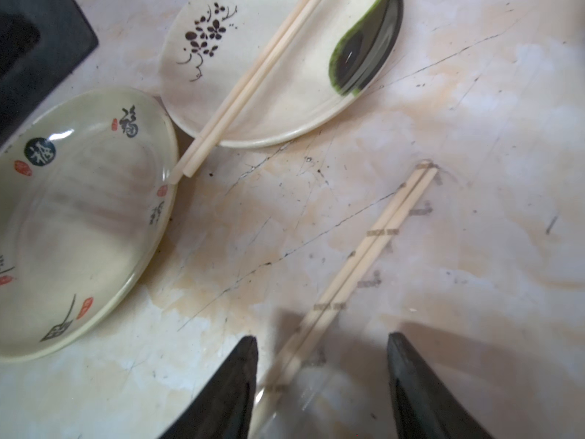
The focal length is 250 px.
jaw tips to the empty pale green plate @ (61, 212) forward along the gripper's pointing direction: 0.079 m.
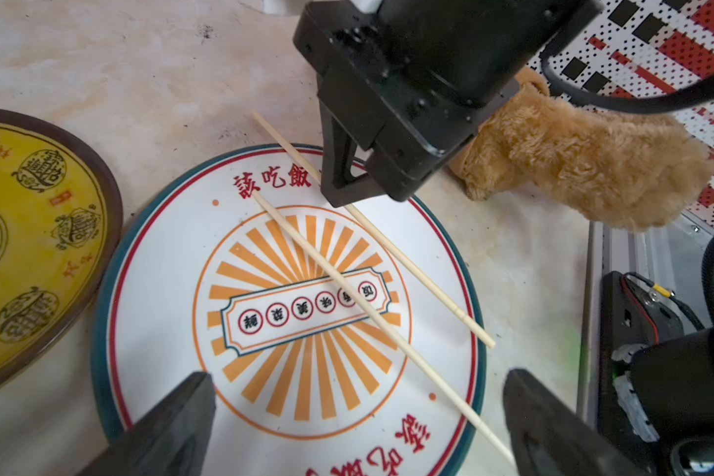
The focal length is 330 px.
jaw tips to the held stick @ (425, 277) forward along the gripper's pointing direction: 0.109 m.
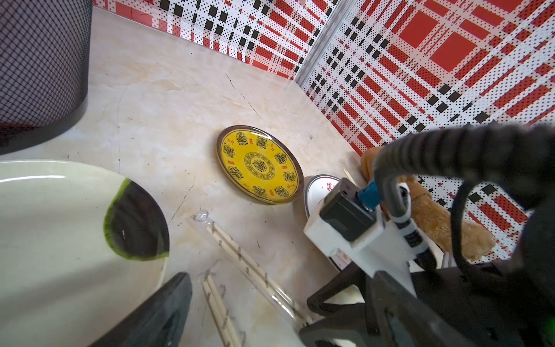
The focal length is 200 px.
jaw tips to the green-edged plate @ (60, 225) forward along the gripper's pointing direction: 0.049 m.
